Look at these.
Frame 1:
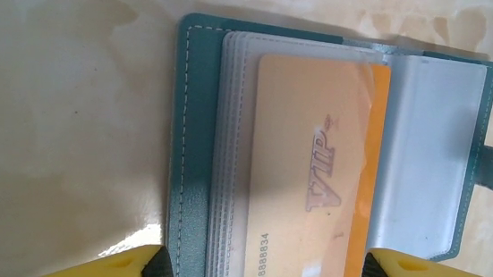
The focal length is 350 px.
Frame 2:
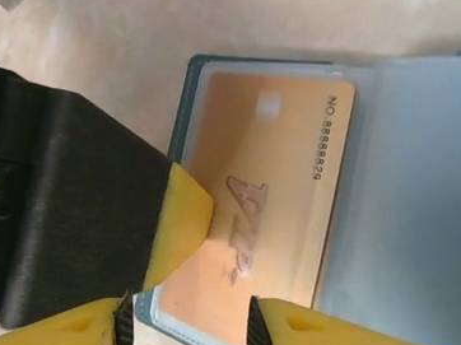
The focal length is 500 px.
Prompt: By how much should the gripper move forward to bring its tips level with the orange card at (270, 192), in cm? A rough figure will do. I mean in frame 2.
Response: 6 cm

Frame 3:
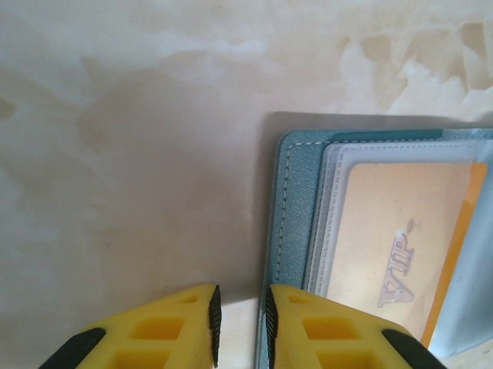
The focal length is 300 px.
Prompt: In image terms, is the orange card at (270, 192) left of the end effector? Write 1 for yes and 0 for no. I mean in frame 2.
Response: 0

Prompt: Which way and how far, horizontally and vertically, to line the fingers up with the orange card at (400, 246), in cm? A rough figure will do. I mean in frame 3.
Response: right: 5 cm and up: 1 cm

